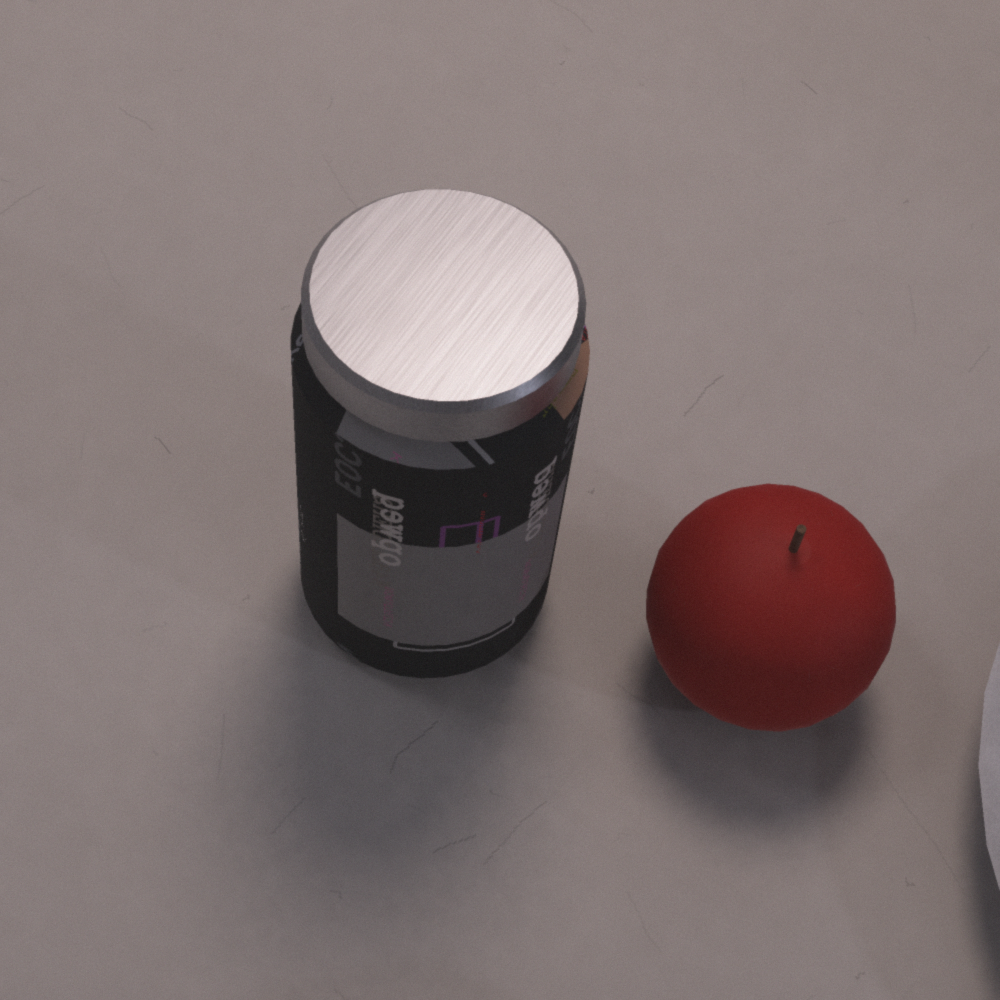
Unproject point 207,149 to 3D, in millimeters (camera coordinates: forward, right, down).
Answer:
(607, -97, -117)

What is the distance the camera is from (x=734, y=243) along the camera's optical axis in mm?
602

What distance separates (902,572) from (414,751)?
0.155 meters

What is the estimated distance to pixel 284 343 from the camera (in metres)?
0.567

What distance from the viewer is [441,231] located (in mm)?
425

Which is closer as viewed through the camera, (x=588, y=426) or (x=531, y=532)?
(x=531, y=532)

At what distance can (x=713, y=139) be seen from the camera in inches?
24.64

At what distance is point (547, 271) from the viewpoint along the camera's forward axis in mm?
421

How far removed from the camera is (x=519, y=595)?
0.483 meters

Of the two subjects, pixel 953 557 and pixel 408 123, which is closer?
pixel 953 557

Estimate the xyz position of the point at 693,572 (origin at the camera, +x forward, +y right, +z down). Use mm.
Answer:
(472, 50, 19)

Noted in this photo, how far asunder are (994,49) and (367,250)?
335 millimetres

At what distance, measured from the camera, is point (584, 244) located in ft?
1.959

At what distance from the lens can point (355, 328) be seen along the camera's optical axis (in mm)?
408

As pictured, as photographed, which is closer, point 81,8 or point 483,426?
point 483,426

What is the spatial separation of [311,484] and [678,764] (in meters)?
0.132

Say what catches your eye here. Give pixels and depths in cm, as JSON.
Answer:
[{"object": "jar", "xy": [434, 426], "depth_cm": 40.4}]

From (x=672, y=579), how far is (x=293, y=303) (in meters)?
0.169
